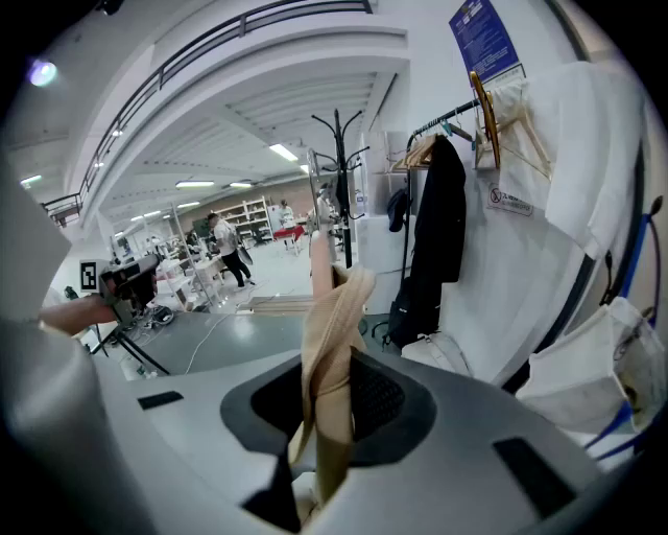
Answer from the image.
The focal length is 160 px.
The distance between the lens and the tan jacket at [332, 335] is 0.08 m.
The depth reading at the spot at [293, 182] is 4.82 m.
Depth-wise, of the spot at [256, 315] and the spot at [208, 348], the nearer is the spot at [208, 348].
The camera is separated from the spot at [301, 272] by 3.45 m.
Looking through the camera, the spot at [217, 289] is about 3.08 m away.
